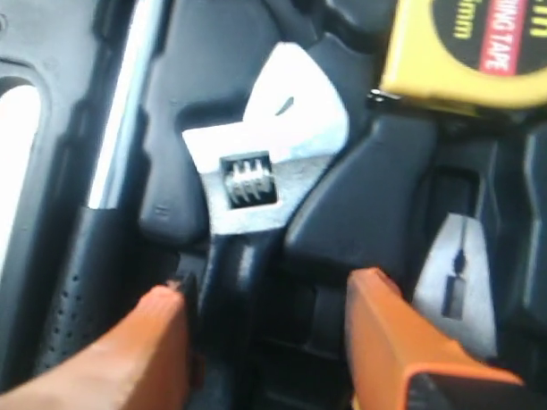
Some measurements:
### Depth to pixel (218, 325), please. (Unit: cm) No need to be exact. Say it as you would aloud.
twelve centimetres

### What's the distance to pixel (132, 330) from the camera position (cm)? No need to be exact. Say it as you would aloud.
nine centimetres

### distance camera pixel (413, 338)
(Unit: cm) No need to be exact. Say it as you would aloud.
eight centimetres

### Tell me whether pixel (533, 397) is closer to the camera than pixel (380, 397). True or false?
true

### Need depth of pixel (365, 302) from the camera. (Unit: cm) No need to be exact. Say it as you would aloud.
ten centimetres

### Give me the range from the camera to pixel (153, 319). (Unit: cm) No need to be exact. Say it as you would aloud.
nine centimetres

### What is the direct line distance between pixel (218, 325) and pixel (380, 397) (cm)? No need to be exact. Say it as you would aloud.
five centimetres

